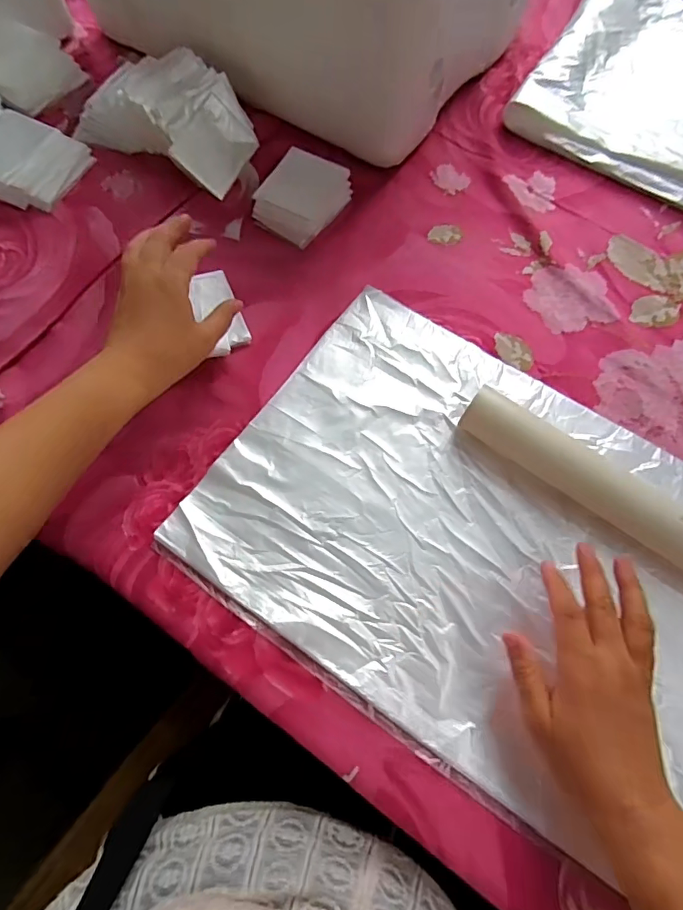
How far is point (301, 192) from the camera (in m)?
0.462
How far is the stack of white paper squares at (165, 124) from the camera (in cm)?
49.8
